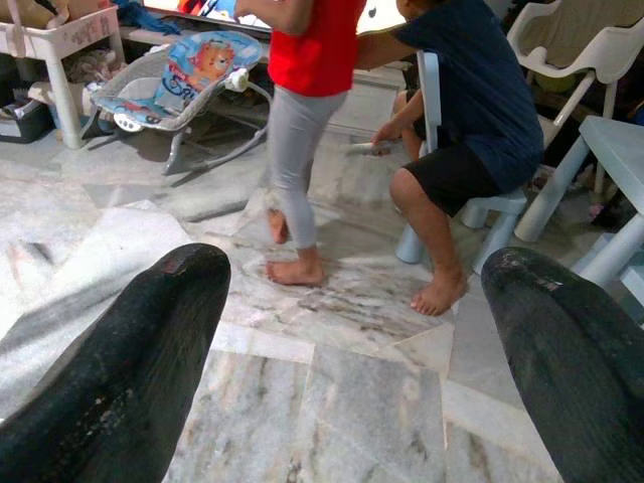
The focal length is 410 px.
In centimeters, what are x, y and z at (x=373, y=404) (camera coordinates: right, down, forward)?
(11.5, 36.3, 89.5)

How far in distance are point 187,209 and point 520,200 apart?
3.217 feet

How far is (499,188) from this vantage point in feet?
3.313

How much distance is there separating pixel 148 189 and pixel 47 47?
0.526m

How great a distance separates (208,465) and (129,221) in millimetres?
761

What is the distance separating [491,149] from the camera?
97.3 cm

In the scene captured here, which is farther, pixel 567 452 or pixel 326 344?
pixel 326 344

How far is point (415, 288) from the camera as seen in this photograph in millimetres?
1169

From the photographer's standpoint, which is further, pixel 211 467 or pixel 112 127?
pixel 112 127

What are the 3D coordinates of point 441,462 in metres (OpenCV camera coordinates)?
(0.242, 0.452, 0.823)

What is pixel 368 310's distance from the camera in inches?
42.78

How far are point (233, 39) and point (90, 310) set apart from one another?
1.181 metres

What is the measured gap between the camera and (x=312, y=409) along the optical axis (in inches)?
34.25

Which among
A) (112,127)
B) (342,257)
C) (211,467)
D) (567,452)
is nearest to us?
(567,452)

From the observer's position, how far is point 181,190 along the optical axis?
1.381 meters

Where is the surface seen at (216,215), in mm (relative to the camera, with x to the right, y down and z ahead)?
(-332, -71, 1302)

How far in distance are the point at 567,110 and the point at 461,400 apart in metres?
0.990

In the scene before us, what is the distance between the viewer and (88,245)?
1140 mm

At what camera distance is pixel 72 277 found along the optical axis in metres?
1.048

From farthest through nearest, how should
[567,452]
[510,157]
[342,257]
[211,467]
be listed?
[342,257]
[510,157]
[211,467]
[567,452]

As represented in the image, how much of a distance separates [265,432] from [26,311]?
630 millimetres

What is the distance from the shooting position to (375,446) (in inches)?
32.68

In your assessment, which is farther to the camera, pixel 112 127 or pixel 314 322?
pixel 112 127
